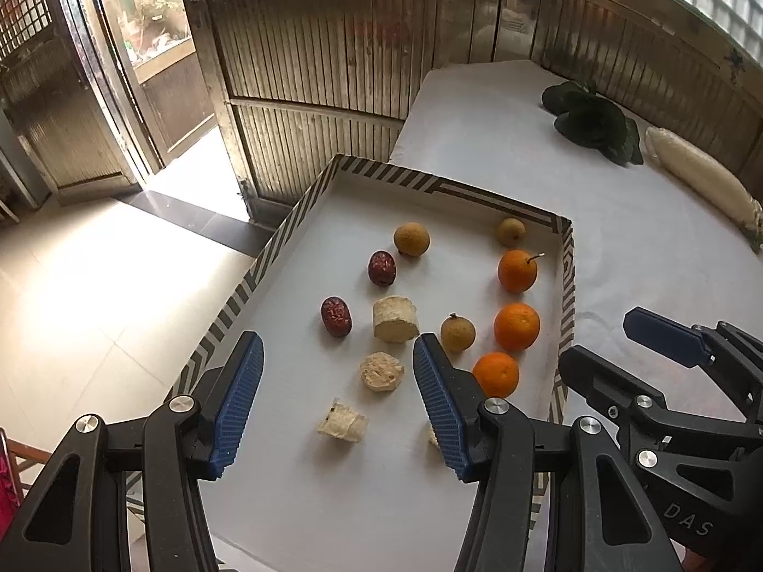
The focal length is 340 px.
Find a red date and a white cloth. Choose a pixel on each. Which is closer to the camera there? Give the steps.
Red date: pixel (333, 312), depth ≈ 22.7 cm
White cloth: pixel (470, 107), depth ≈ 41.8 cm
Comparison: 22.7 < 41.8
Closer: red date
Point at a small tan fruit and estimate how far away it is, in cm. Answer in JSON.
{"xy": [457, 331], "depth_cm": 20.8}
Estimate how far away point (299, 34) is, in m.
0.685
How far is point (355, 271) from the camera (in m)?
0.264
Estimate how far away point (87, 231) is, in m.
1.487
